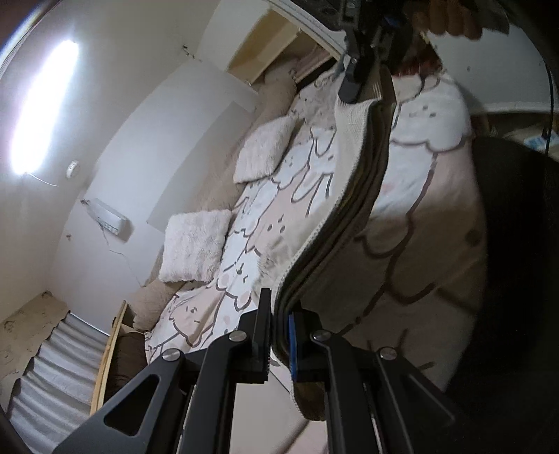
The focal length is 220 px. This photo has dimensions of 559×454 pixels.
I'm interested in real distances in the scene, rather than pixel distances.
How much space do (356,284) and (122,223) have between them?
1.303m

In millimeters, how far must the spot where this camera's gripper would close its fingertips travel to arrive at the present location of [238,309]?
537

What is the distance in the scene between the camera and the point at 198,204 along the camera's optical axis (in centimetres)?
123.9

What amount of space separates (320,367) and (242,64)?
2102mm

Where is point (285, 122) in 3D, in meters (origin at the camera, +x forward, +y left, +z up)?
(0.933, -0.042, 0.569)

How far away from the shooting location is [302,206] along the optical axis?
612 mm

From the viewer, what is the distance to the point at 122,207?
112.6 cm

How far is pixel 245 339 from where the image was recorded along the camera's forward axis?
0.076m

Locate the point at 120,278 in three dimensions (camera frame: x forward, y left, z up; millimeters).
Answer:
(1138, 1054, -266)

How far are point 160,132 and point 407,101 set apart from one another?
147.4cm

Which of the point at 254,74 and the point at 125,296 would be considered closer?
the point at 125,296

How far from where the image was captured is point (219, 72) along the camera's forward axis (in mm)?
1359

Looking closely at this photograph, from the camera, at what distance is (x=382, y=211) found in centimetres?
35.2

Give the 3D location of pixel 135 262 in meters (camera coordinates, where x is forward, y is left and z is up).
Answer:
(1.193, 0.941, -0.152)

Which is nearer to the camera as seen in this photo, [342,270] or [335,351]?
[335,351]

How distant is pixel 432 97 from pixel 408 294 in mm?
460

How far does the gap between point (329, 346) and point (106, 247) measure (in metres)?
1.525

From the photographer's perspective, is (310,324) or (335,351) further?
(310,324)

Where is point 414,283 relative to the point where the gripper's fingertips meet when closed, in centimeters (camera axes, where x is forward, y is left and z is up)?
(11.7, -18.9, -2.6)

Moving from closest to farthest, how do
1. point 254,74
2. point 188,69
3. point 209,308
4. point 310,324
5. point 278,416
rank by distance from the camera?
1. point 310,324
2. point 278,416
3. point 209,308
4. point 188,69
5. point 254,74

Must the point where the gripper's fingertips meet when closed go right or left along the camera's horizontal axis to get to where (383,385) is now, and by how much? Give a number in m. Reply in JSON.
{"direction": "right", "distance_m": 0.035}

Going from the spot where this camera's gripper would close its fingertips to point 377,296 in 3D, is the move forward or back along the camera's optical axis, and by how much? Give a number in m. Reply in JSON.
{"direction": "forward", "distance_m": 0.157}

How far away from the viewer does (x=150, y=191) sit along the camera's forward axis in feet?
4.002

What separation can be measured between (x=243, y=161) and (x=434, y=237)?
985 mm

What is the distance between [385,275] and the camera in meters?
0.293

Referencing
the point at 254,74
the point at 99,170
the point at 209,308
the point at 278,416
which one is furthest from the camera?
the point at 254,74

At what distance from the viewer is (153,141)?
1188 millimetres
